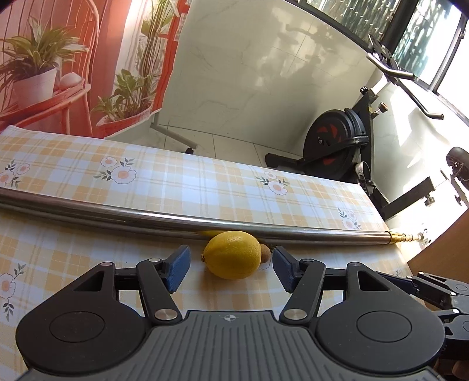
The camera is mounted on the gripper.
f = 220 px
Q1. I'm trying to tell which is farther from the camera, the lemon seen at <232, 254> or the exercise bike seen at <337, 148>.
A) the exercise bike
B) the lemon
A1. A) the exercise bike

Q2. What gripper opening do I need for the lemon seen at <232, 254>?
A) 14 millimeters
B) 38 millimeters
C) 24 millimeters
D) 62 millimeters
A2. D) 62 millimeters

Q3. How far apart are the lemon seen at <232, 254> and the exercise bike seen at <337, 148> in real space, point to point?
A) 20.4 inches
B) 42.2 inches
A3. B) 42.2 inches

